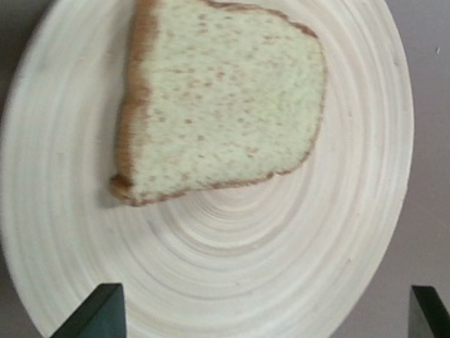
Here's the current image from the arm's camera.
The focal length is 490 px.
I need to line up with the plate seen at 241,279. How far sideways? Report lengths in inches. Tell me briefly.
Answer: About 1.1 in to the left, I think.
I need to line up with the bread seen at 222,109. How far sideways? Report lengths in inches. Tell me briefly.
Answer: About 1.3 in to the left, I think.
If the hand keeps moving straight where it points, how far until the fingertips are level with the bread seen at 222,109? Report lengths in inches. Tell me briefly.
Answer: About 4.9 in.
How far forward along the gripper's axis does the plate seen at 241,279 sit relative to the gripper's fingertips? Report lengths in inches. Tell me briefly.
Answer: 6.5 in or so.
